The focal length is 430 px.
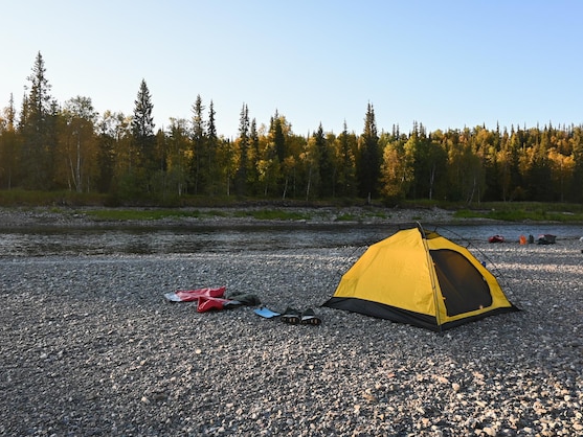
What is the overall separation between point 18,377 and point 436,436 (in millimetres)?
5968

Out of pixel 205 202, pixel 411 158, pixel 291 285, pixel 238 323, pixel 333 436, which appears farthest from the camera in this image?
pixel 411 158

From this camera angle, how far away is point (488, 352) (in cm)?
757

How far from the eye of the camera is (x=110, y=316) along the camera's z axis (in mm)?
9797

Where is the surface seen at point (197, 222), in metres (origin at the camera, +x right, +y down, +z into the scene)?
(-10.63, 0.41, 48.55)

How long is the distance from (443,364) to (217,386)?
3.65 m

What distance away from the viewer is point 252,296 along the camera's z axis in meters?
11.0

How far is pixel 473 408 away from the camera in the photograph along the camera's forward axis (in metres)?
5.58

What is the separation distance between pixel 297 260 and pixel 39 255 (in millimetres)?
13759

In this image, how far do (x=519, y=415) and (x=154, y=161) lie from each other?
65.8 m

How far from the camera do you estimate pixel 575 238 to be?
35116 mm

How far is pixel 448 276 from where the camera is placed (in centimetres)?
963

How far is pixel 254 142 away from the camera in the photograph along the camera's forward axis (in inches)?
3035

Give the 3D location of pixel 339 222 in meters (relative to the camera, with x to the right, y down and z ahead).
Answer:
(6.05, 0.46, 54.15)

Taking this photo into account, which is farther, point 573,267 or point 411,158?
point 411,158

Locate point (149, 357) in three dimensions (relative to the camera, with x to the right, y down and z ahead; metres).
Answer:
(-2.43, 2.36, 7.33)

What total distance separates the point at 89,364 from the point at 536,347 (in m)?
7.80

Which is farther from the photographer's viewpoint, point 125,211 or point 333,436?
point 125,211

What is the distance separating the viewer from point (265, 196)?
71609 mm

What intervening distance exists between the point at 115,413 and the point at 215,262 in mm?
13023

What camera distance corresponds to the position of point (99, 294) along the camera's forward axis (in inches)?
473

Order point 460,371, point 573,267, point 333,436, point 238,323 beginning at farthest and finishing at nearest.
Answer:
point 573,267 > point 238,323 > point 460,371 > point 333,436

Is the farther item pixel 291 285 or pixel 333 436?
pixel 291 285
